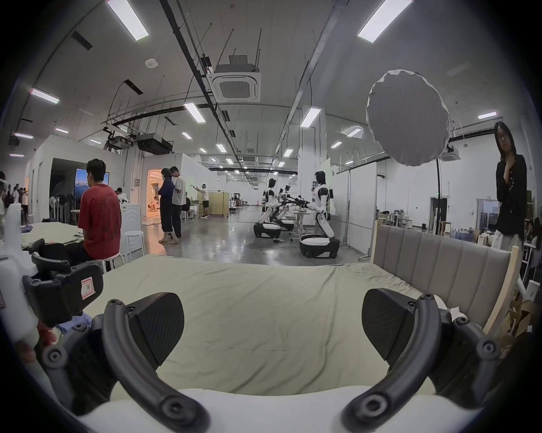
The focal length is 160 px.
Comparing how far point (382, 131) and point (255, 183) are from the camera, the nearer is point (382, 131).
Comparing how far point (314, 145) and point (205, 216) are from the camera, the nearer is point (314, 145).
Comparing how far point (292, 241) and point (197, 140) are from the camera, the nearer is point (292, 241).
The depth at point (255, 192) is 8.45m.
